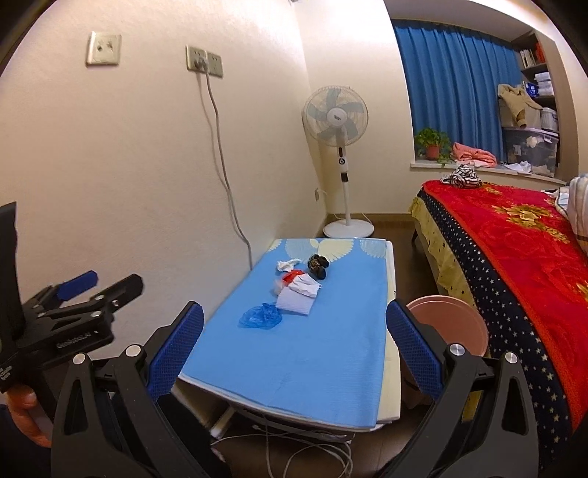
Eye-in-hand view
The 3D distance between the pink bin seen at (448, 322) and the dark patterned wrapper seen at (318, 266) comes to 0.432 metres.
When the dark patterned wrapper seen at (318, 266) and the pink bin seen at (448, 322) are compared by distance to the camera, the closer is the pink bin.
Along the camera's viewing axis, the blue-covered table seen at (323, 352) is 0.425 metres out.
Seen from the camera, the white tissue wad seen at (287, 263) lies at a depth of 0.752 metres.
The range offset of the spot at (470, 210) beyond the spot at (200, 296) is 0.121 metres.
Of the spot at (393, 132) and the white folded paper packet seen at (296, 299), the one sitting further away is the spot at (393, 132).
Relative to the camera, the spot at (436, 216) is deeper than the crumpled blue plastic bag seen at (262, 316) by 0.320 metres.
